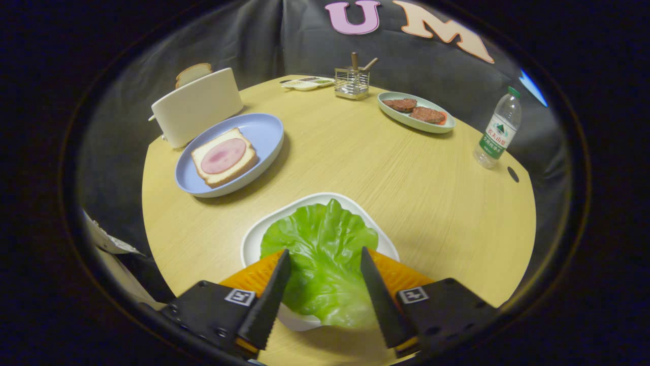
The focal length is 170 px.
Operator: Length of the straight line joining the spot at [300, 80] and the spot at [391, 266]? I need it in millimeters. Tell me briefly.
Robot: It comes to 700mm.
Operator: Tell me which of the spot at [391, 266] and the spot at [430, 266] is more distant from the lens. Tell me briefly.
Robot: I think the spot at [430, 266].
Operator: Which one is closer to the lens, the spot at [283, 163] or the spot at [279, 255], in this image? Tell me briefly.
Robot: The spot at [279, 255] is nearer.
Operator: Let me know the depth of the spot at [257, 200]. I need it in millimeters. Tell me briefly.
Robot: Its depth is about 211mm.
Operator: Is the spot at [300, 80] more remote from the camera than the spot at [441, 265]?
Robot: Yes.
